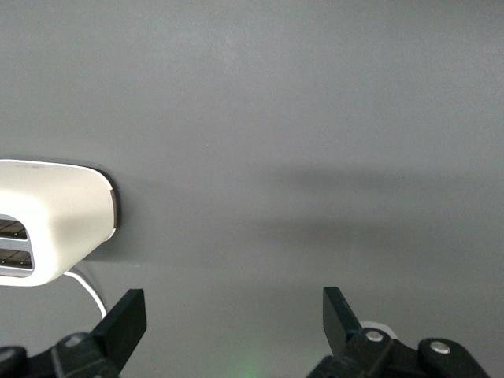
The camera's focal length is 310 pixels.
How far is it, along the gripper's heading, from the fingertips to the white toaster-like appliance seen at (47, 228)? 20.5 centimeters in the pointing direction.
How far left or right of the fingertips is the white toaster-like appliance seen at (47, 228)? 24.2 centimeters to the left.
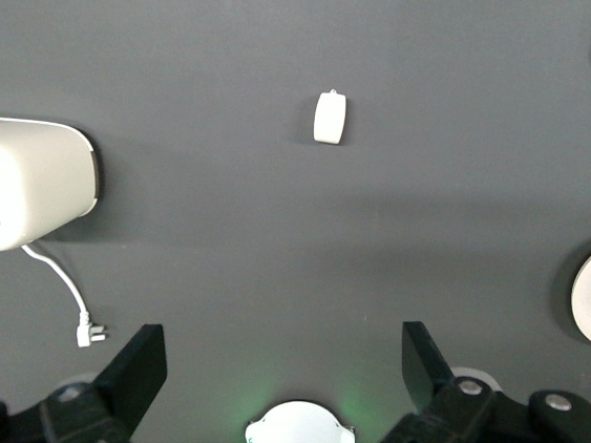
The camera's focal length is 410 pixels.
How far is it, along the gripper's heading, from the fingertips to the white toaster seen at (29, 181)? 28.7 centimeters in the pointing direction.
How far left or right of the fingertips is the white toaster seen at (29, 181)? 30.1 centimeters to the left.
